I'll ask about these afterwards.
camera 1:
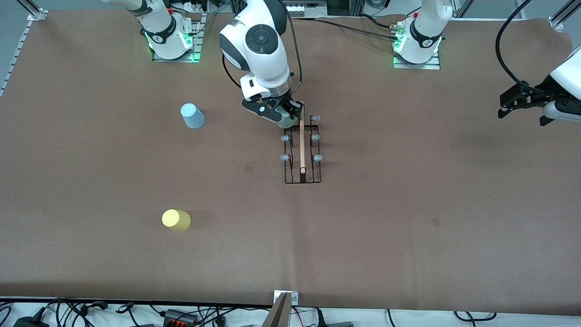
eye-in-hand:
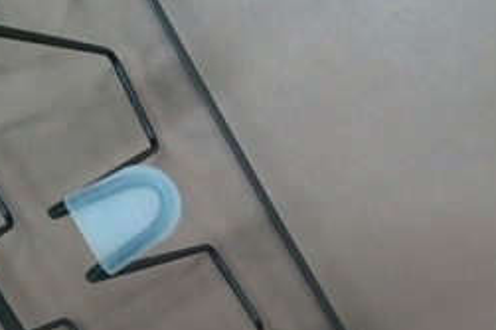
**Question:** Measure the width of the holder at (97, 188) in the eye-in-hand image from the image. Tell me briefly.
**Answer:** 25 millimeters, roughly.

